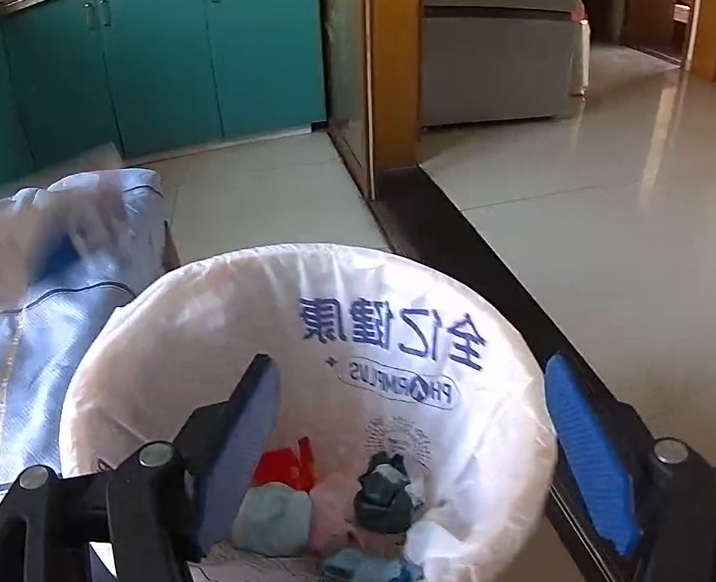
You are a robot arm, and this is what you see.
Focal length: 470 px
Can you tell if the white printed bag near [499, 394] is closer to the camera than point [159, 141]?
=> yep
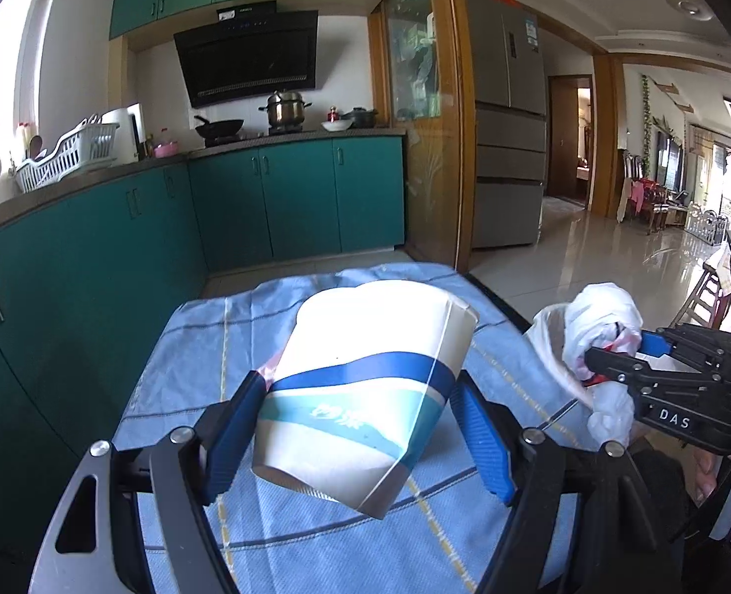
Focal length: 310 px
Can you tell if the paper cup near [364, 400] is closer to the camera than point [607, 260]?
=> yep
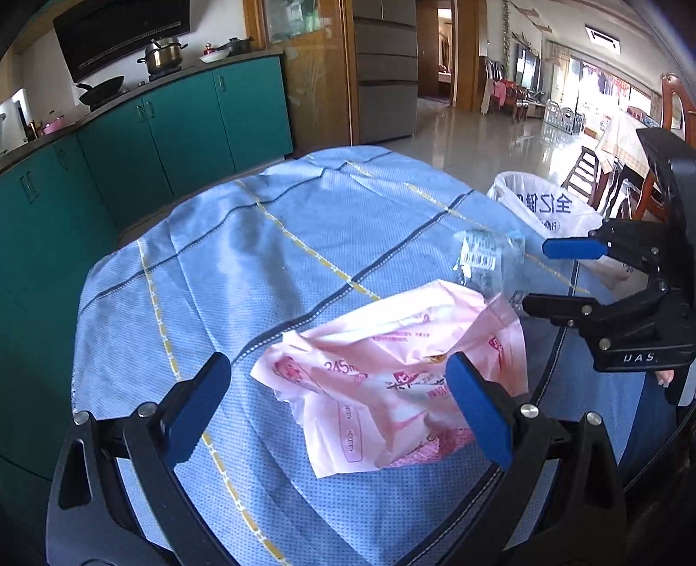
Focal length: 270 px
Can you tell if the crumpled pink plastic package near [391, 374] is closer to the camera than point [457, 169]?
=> yep
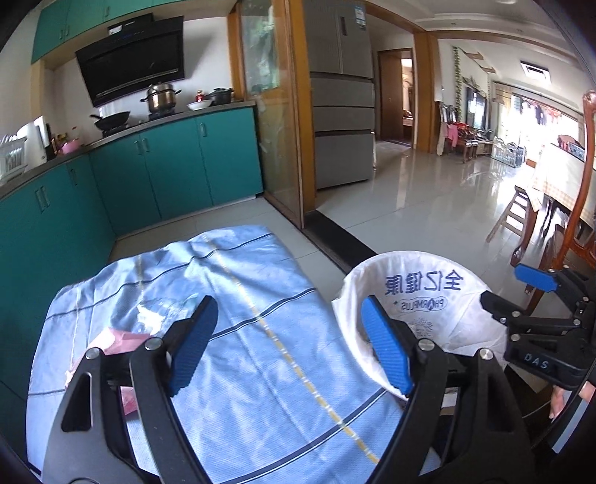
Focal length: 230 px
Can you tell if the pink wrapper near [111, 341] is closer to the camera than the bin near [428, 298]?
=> yep
